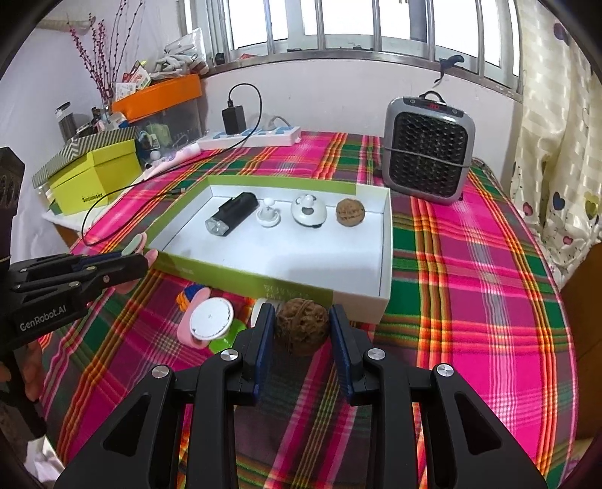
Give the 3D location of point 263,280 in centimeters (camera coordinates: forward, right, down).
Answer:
(15.9, -2.5, 2.0)

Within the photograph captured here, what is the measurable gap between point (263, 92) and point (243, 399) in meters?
0.68

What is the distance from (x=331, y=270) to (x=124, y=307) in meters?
0.21

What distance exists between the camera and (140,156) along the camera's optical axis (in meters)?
0.52

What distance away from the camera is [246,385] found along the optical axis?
67 millimetres

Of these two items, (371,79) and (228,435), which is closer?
(228,435)

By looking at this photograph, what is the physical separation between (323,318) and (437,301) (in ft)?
0.40

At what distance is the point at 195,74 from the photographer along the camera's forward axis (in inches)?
17.92

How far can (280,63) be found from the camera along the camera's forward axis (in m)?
0.46

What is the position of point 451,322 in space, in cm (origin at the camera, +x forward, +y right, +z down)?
(15.3, 12.3, 5.8)

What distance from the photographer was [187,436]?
0.10 m

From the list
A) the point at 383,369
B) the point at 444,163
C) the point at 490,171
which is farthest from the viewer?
the point at 490,171

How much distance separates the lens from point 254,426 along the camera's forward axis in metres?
0.12

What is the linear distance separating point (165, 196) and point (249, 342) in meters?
0.35

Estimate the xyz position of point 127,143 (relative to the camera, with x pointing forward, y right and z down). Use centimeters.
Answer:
(38.6, -40.4, -25.5)

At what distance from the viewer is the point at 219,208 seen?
248 mm

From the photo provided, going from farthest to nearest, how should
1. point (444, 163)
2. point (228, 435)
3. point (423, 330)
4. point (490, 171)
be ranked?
point (490, 171)
point (444, 163)
point (423, 330)
point (228, 435)

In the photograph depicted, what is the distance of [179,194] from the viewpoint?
0.34m

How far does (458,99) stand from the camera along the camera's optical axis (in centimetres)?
37.5

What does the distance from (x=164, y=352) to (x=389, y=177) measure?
12.36 inches

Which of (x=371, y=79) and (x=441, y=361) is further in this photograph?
(x=371, y=79)

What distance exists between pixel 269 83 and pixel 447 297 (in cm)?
63.3
